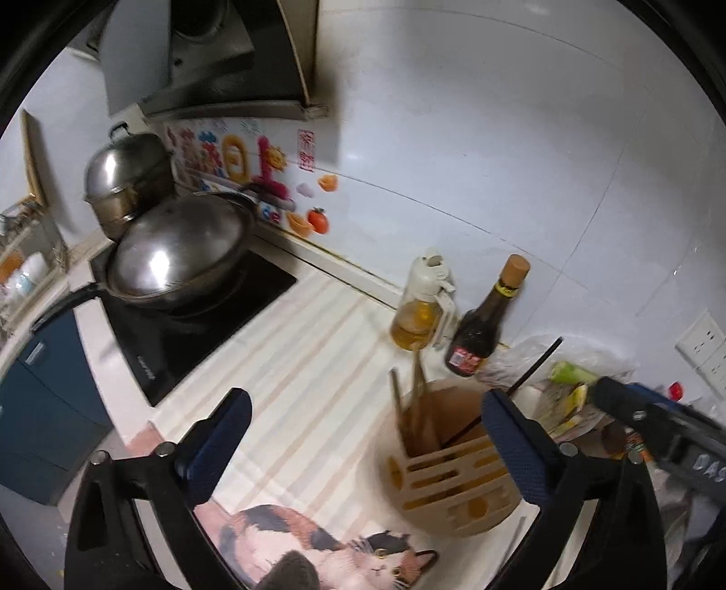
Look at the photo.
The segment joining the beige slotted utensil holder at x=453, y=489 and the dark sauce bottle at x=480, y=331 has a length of 25.7 cm.
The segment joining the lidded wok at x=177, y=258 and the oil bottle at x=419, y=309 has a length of 40.8 cm.
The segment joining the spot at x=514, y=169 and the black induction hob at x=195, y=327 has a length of 58.5 cm.
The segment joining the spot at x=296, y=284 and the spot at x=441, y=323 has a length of 32.0 cm.
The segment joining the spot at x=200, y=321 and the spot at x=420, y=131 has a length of 50.4 cm.
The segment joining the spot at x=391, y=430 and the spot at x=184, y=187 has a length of 107.4 cm.
